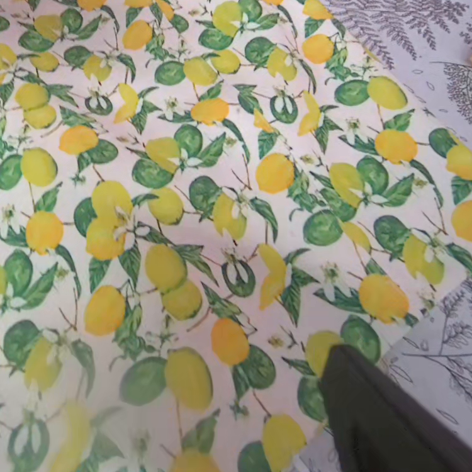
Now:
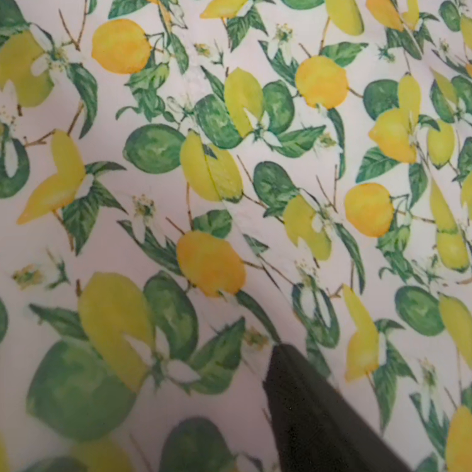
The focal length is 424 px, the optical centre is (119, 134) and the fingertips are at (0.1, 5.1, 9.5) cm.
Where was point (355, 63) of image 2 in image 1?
[58, 202]
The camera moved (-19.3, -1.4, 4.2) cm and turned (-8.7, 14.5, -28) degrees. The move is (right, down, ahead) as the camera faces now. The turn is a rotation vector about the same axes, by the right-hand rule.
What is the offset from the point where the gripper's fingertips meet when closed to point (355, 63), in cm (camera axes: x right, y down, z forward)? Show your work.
Match in image 1: (58, 202)
Lens distortion: small
Without the rotation = (58, 202) rotated by (8.7, -14.5, 28) degrees = (-65, 76)
Parallax in x = -65 − 355 = -420 px
Pixels from centre = -65 − 119 = -184 px
Depth = (focal length × move right − pixels from centre × move ahead) / parallax = (424 × (-19.3) − (-184) × 4.2) / (-420) = (-8183.2 − (-772.8)) / (-420) = -7410.4 / (-420) = 17.6 cm
Right of the camera ≈ 9.8 cm
Down from the camera ≈ -2.7 cm
From the fingertips = (right, down, depth) − fingertips = (9.8, -2.7, 17.6) − (0.1, 5.1, 9.5) = (9.7, -7.8, 8.1) cm
Between the fingers? no
